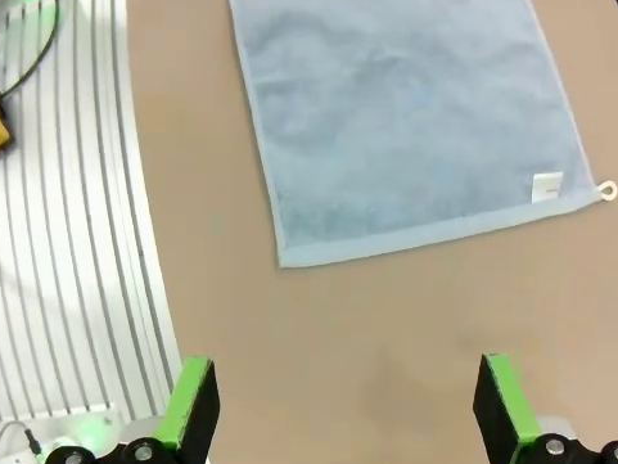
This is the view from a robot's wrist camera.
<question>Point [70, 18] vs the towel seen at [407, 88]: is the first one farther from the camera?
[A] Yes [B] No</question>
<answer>A</answer>
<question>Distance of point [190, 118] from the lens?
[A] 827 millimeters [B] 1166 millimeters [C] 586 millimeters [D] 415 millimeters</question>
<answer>D</answer>
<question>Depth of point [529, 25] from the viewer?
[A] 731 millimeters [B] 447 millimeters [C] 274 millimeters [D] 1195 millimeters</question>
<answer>B</answer>
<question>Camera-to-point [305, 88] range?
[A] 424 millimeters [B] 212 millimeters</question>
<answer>A</answer>
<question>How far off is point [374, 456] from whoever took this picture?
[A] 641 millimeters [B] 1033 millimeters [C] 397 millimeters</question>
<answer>C</answer>
